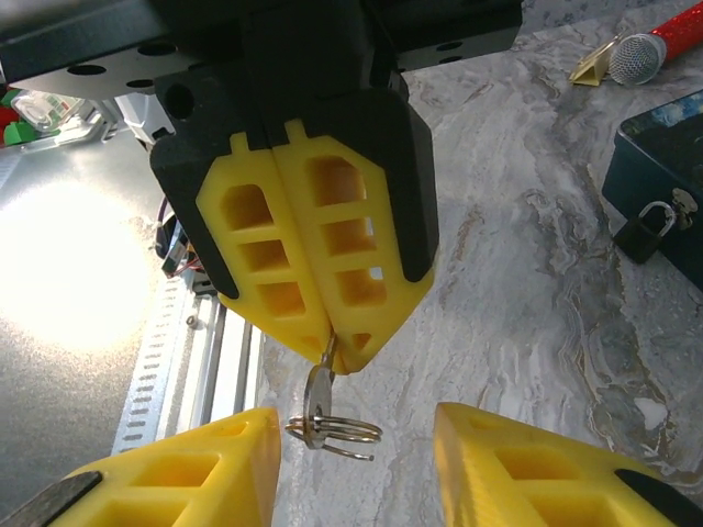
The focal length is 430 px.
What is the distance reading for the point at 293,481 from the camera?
0.32m

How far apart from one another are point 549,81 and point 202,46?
0.56 metres

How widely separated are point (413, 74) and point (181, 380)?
1.601 ft

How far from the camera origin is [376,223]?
0.08 meters

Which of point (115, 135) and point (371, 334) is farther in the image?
point (115, 135)

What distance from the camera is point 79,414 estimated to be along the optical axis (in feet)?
1.30

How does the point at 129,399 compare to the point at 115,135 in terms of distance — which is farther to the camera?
the point at 115,135

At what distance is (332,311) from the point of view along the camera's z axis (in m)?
0.10

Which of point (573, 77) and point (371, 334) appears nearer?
point (371, 334)

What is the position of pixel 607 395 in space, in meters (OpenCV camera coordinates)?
(0.181, 0.094, 0.302)

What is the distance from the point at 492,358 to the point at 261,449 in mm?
290

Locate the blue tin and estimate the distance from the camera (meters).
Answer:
(659, 154), 0.325 meters

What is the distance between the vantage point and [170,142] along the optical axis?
0.08m

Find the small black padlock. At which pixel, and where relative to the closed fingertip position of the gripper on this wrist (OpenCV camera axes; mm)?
(643, 231), offset (232, -61, 249)

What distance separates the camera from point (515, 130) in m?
0.48

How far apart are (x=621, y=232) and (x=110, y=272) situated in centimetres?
53.5

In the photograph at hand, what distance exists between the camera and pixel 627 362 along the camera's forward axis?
0.31 meters

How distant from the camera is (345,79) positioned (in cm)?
7.3

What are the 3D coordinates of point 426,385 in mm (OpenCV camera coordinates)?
(57, 96, 336)

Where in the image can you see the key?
(316, 393)
